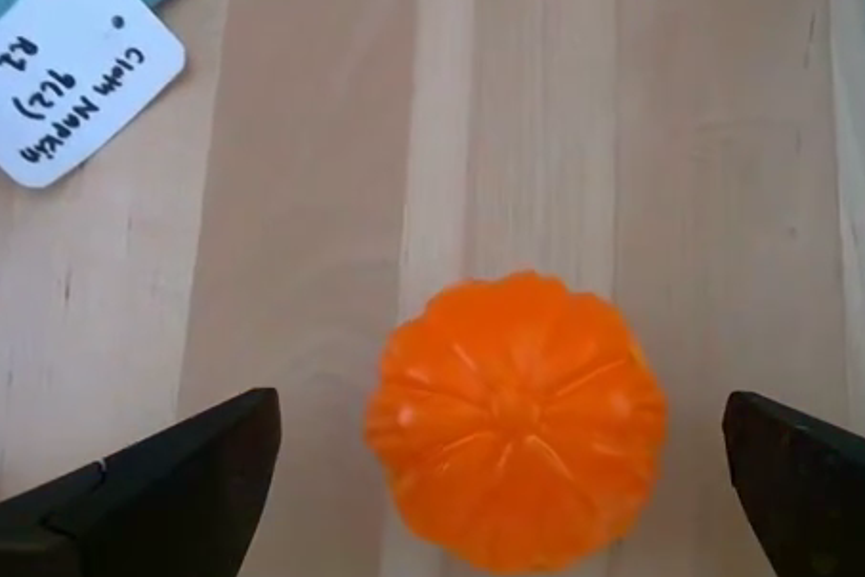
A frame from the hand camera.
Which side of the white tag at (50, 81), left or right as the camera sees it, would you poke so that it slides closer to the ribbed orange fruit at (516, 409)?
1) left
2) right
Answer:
1
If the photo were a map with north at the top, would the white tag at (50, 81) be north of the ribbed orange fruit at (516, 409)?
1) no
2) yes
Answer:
2
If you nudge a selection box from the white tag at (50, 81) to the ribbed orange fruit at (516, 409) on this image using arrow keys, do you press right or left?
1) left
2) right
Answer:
2
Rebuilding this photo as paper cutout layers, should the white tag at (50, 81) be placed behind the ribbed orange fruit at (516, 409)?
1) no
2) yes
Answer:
2
